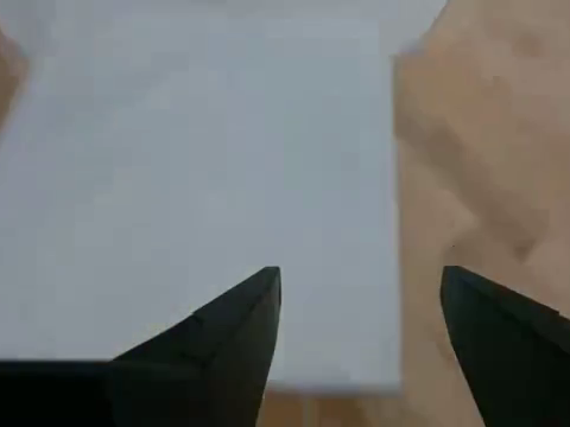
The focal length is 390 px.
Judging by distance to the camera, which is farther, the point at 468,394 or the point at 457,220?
the point at 457,220

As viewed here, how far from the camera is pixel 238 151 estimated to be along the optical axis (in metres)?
0.232

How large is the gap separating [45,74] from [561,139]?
1.092 ft

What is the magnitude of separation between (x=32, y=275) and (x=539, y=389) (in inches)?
8.95

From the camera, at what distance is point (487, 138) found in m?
0.226

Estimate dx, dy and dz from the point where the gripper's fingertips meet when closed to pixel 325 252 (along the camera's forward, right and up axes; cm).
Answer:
(9.5, 0.0, -0.1)

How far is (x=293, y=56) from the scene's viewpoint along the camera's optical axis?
259mm

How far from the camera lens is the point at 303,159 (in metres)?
0.226

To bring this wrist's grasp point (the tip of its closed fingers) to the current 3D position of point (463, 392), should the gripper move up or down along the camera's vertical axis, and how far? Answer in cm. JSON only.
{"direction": "down", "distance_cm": 6.3}

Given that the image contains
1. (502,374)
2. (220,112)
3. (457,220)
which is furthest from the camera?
(220,112)

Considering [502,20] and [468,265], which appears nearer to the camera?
[468,265]

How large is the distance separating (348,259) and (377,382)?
0.061 meters

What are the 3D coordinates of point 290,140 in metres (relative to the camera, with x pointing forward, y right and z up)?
(0.232, 0.004, 0.044)

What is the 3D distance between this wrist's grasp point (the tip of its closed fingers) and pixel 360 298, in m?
0.088

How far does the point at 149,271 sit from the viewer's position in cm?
20.6

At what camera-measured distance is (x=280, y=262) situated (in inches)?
7.94

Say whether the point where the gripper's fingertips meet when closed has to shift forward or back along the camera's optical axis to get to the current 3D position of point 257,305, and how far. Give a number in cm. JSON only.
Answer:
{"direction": "back", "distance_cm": 2.8}

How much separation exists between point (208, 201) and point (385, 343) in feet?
0.395

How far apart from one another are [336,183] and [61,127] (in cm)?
17.1

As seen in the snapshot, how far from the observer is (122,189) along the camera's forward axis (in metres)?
0.227

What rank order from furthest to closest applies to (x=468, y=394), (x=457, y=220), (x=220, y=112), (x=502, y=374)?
(x=220, y=112) > (x=457, y=220) > (x=468, y=394) > (x=502, y=374)

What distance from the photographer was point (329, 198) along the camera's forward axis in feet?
0.706

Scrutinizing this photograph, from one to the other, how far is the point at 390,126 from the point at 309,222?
8.1 centimetres

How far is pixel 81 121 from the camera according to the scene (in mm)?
249

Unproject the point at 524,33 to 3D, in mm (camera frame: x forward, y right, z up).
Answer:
(260, 172, 130)

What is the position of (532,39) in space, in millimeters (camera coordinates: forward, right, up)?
(257, 177, 125)

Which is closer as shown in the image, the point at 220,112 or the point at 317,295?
the point at 317,295
